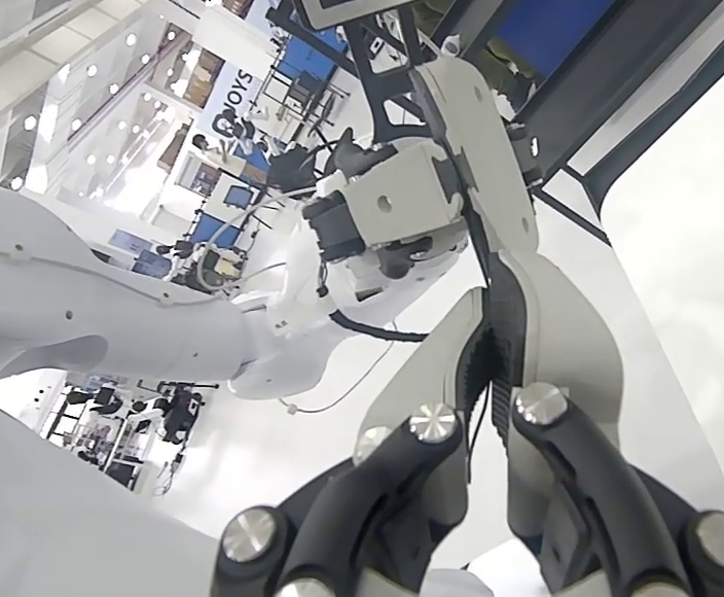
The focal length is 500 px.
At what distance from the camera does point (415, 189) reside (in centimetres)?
17.5

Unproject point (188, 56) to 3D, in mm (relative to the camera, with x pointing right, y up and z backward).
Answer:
(-1882, 2710, -5764)

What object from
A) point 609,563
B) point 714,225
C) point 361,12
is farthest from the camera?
point 714,225

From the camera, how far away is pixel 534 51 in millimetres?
1292

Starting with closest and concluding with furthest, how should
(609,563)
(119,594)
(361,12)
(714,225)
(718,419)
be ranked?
1. (609,563)
2. (361,12)
3. (119,594)
4. (718,419)
5. (714,225)

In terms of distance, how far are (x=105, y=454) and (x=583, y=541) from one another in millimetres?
4989

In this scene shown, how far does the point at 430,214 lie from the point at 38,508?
23.1 cm

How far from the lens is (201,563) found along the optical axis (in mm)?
306

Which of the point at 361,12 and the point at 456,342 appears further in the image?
the point at 361,12

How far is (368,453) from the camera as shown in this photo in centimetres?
8.7

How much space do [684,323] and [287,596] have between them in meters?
0.438

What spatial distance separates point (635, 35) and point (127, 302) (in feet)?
3.691

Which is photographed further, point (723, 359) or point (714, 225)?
point (714, 225)

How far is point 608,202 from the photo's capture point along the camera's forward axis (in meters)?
0.526

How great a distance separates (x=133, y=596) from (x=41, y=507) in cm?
6.0

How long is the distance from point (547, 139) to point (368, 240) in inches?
45.27

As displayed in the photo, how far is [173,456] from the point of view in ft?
14.460

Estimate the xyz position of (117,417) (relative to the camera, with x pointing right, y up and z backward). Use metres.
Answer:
(-1.952, -0.960, -4.469)

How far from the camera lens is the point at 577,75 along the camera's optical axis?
1127 millimetres

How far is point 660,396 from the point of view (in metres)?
1.070

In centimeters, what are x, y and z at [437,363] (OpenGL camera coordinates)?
(1.7, -1.4, -10.6)

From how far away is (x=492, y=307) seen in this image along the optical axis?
12.1cm

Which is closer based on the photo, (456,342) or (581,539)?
(581,539)
